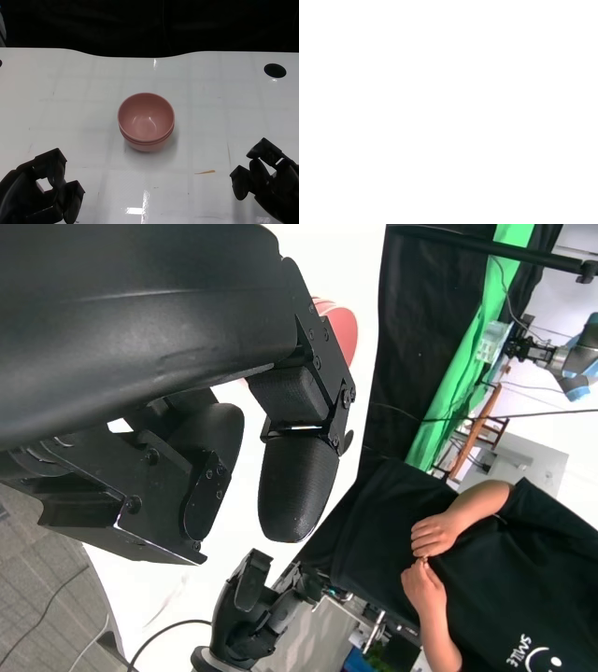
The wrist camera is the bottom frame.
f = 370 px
Depth reading at the spot at pixel x=379, y=600? Roughly is fine. Say it as you would aloud.
Answer:
nine hundred nineteen millimetres
the black shirt @ x=486, y=550 further from lens than the spot at pixel x=302, y=262
Answer:
yes
Estimate depth: the spot at pixel x=562, y=466. Roughly is fine. Say it as you would aloud.
Answer:
one thousand five hundred three millimetres
What's farther from the viewpoint: the spot at pixel x=210, y=604 or the spot at pixel x=330, y=283?
Answer:
the spot at pixel x=210, y=604
Please tell me the depth of the spot at pixel x=477, y=605 as seen from the camera. Roughly is fine. Say it as you would aloud.
Answer:
seven hundred sixty-seven millimetres
how far is the black shirt @ x=486, y=550 from the spot at pixel x=562, y=466 in real life
Roughly is fine. Say it as you would aloud.
Answer:
nine hundred seventy-six millimetres
